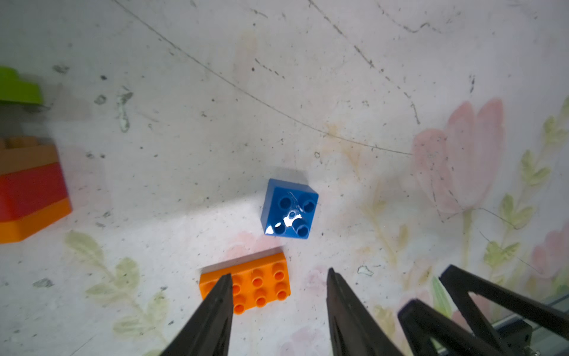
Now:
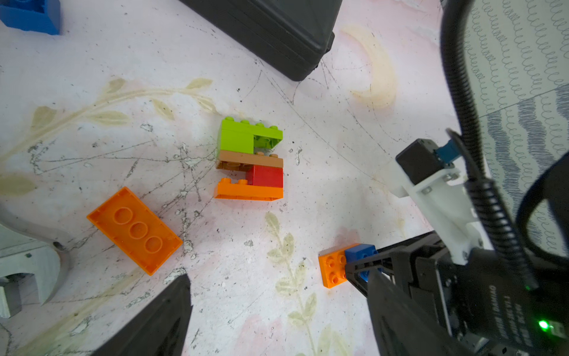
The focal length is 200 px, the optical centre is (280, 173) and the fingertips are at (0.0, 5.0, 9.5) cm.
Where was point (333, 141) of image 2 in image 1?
[224, 59]
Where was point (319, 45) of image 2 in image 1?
out of view
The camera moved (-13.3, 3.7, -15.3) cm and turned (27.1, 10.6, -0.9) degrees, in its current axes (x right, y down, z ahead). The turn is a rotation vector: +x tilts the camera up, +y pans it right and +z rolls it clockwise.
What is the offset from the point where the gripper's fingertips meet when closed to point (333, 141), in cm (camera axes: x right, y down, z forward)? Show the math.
In image 1: (224, 59)
Lens distortion: small
Without the rotation = (224, 59) rotated by (-27.1, -10.6, 0.9) degrees = (193, 160)
Shift in x = 193 - 333 = -140 px
Pixels from centre = 193 - 280 = -87 px
Depth = (focal length * move right - pixels from centre * move ahead) / shift = (200 * (-13.3) - (-87) * (-15.3)) / (-140) = (-2660 - 1331.1) / (-140) = -3991.1 / (-140) = 28.5 cm
Right of the camera ~ 7.6 cm
Down from the camera ~ -4.2 cm
From the fingertips = (right, down, depth) - fingertips = (7.6, -4.2, 28.5) - (0.0, 5.0, 9.5) = (7.6, -9.2, 19.0) cm
If I closed now, would that point be between the fingertips? no
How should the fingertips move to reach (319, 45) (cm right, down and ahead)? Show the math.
In image 1: out of view, so can't triangulate
Depth ~ 22.0 cm
Right of the camera ~ 4.3 cm
Down from the camera ~ -13.2 cm
From the fingertips = (right, down, depth) - fingertips = (4.3, -13.2, 22.0) - (0.0, 5.0, 9.5) = (4.3, -18.2, 12.5) cm
If I closed now, would that point be between the fingertips? no
